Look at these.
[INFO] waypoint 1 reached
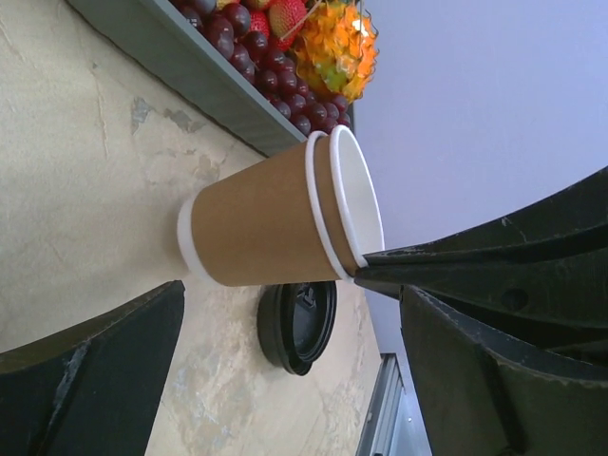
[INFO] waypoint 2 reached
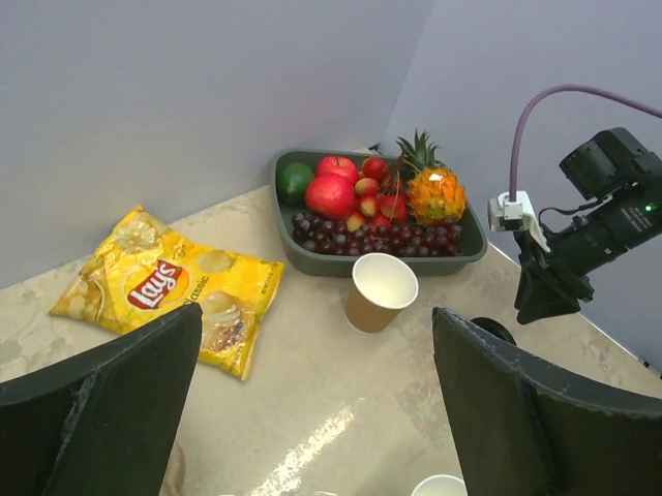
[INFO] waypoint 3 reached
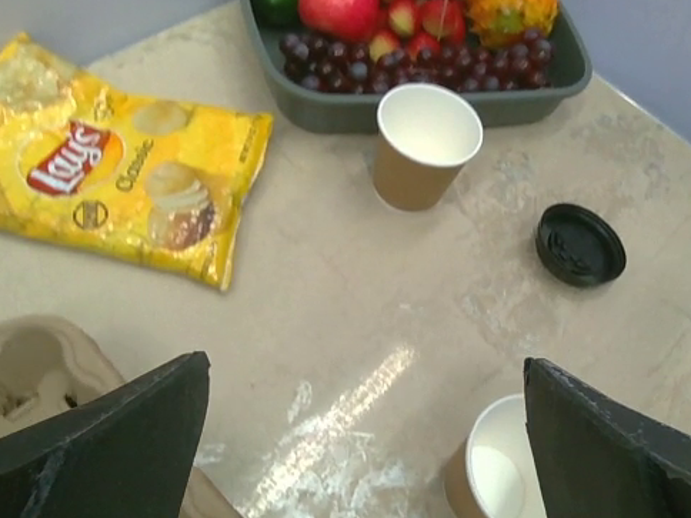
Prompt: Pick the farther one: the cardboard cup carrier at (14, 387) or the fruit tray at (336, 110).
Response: fruit tray

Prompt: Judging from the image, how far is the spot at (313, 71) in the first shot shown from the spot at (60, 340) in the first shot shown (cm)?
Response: 35.4

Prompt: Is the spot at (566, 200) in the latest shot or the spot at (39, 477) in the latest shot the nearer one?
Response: spot at (39, 477) in the latest shot

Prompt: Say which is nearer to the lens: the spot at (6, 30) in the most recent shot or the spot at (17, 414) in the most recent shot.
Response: spot at (17, 414) in the most recent shot

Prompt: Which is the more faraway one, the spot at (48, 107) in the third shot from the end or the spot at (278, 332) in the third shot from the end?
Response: spot at (278, 332) in the third shot from the end

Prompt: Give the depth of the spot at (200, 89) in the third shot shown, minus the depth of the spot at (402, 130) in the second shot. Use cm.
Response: -32.1

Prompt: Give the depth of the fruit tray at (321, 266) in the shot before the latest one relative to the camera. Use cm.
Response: 57.8

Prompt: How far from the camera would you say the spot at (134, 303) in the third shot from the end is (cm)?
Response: 11.5

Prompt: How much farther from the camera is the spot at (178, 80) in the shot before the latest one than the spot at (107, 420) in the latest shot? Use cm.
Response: 37.4

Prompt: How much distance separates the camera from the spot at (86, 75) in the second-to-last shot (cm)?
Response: 40.0

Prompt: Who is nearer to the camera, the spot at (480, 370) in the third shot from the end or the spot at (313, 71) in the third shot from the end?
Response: spot at (480, 370) in the third shot from the end

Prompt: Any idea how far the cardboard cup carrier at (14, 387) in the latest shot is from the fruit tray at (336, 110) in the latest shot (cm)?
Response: 32.4

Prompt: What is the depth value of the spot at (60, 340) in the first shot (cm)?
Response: 8.7

